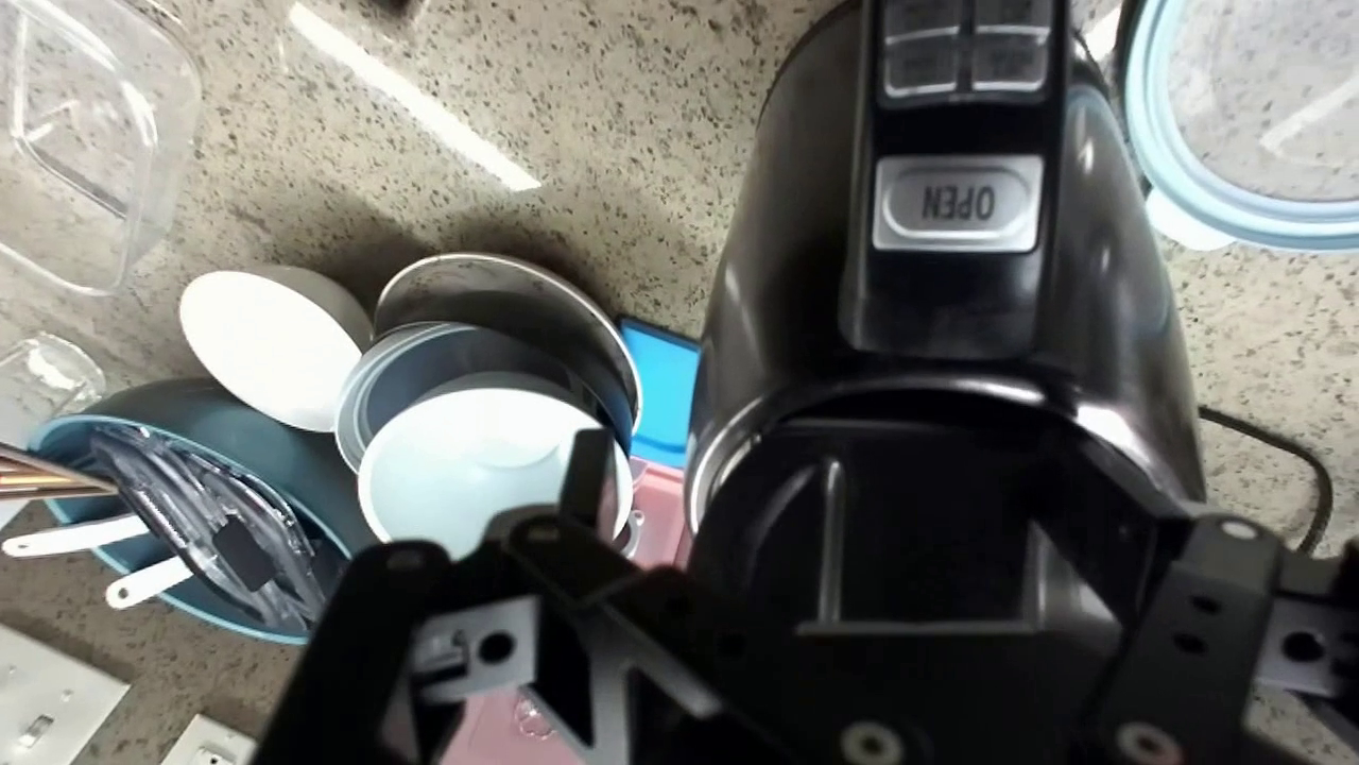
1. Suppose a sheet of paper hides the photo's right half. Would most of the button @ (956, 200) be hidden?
yes
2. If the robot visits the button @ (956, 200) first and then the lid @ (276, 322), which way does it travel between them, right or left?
left
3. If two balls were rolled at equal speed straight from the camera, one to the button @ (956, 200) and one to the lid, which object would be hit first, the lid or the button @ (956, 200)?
the button
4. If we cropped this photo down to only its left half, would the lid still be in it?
yes
